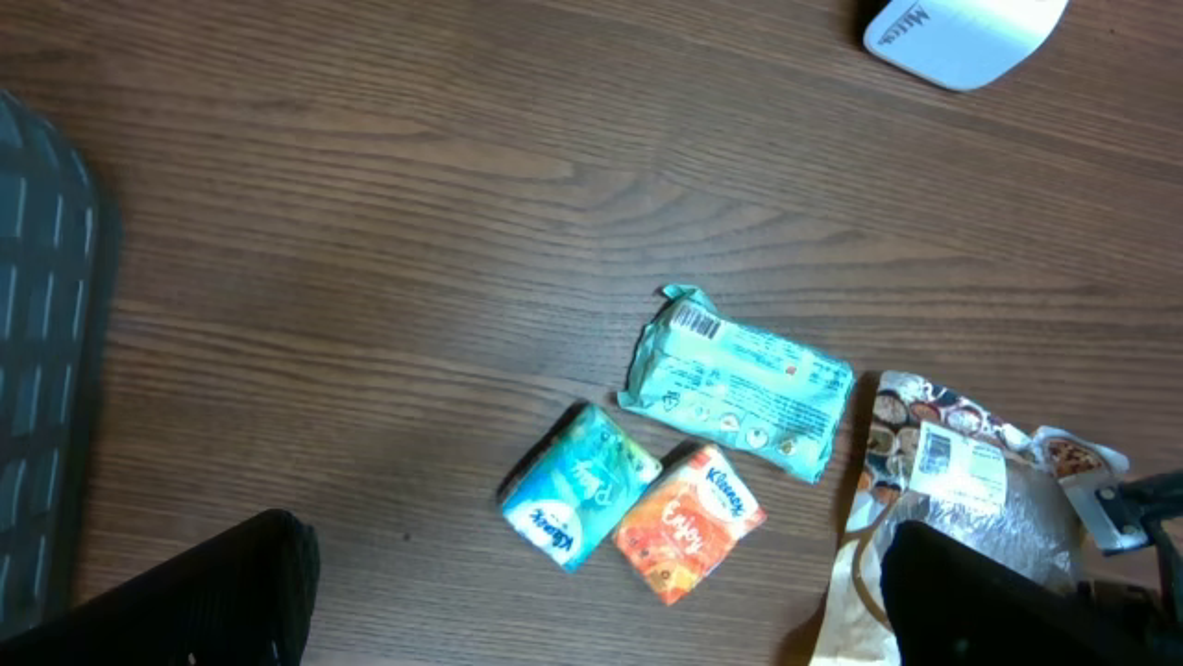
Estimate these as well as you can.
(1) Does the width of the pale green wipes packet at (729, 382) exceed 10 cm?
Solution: No.
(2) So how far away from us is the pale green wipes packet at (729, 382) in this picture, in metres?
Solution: Roughly 0.329 m from the viewpoint.
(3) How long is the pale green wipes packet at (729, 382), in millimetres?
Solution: I make the pale green wipes packet at (729, 382) about 120 mm.
